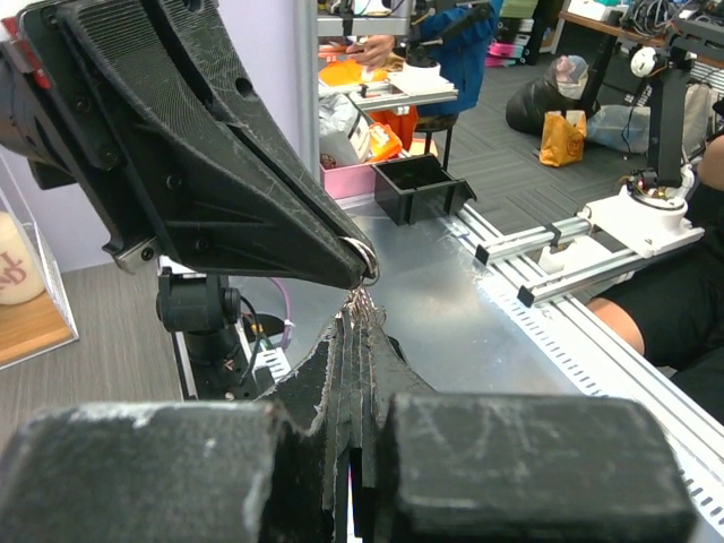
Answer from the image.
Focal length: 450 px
[request] depth from camera for the spot at pixel (576,389)
Use a full sentence.
[reply] From the viewpoint of this photo, the spot at pixel (576,389) is 58.0 cm away.
[request] Which of the spot at pixel (369,91) and the spot at pixel (182,42) is the camera farther from? Use a full sentence.
[reply] Comparing the spot at pixel (369,91) with the spot at pixel (182,42), the object at greater depth is the spot at pixel (369,91).
[request] What's the camera's distance to the spot at pixel (518,221)? Use a full sentence.
[reply] Measured from the camera, the spot at pixel (518,221) is 230.3 cm away.
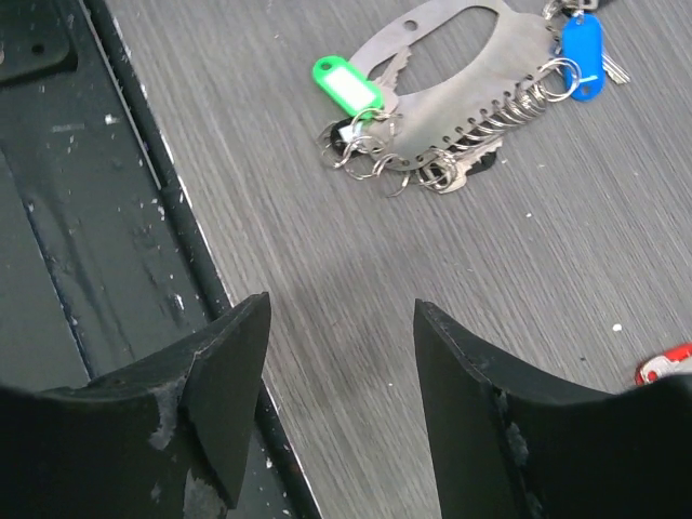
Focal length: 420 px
[request] depth from camera for the spot at pixel (271,273)
Use a full sentence.
[reply] From the viewpoint of this photo, the spot at pixel (271,273) is 21.9 cm away.
[request] What's the camera's distance to the spot at pixel (376,87)? Use a full sentence.
[reply] Measured from the camera, the spot at pixel (376,87) is 23.8 cm away.
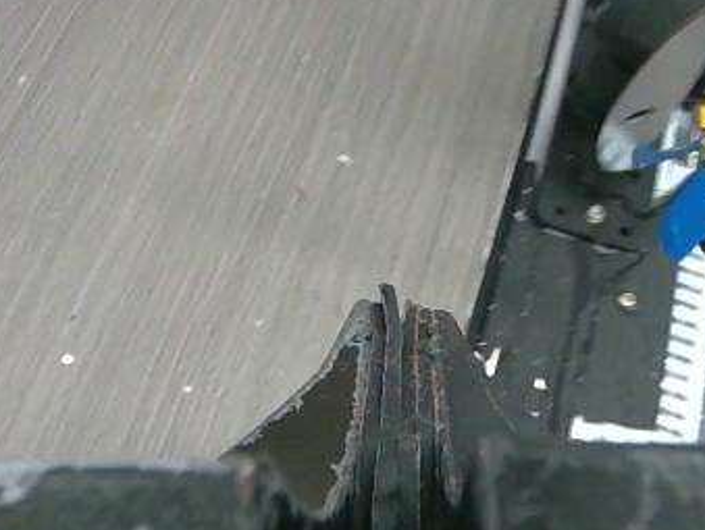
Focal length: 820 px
[request] depth from camera for the spot at pixel (518,173)
Use a full sentence.
[reply] From the viewpoint of this photo, the spot at pixel (518,173) is 49.1 cm away.
[request] What's the camera's distance to the spot at pixel (296,524)? Use a full sentence.
[reply] Measured from the camera, the spot at pixel (296,524) is 4.0 cm away.
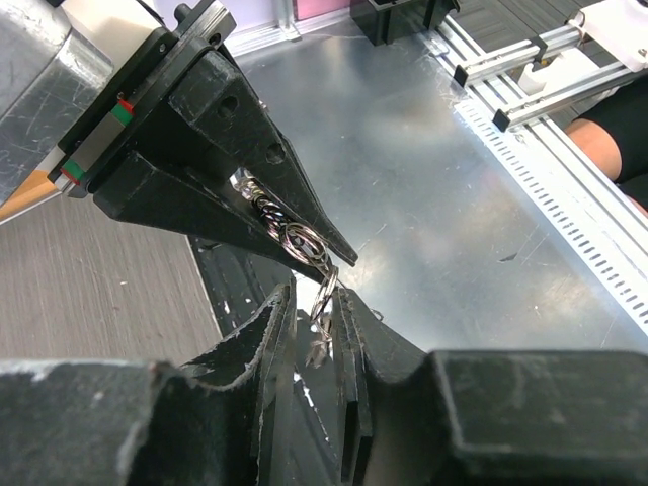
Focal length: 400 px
[request] depth from camera for the spot at pixel (149,276)
Use a full sentence.
[reply] From the viewpoint of this photo, the spot at pixel (149,276) is 52.9 cm away.
[request] What's the camera's distance to the spot at pixel (240,301)? Use a full sentence.
[reply] Measured from the camera, the spot at pixel (240,301) is 51.3 cm away.
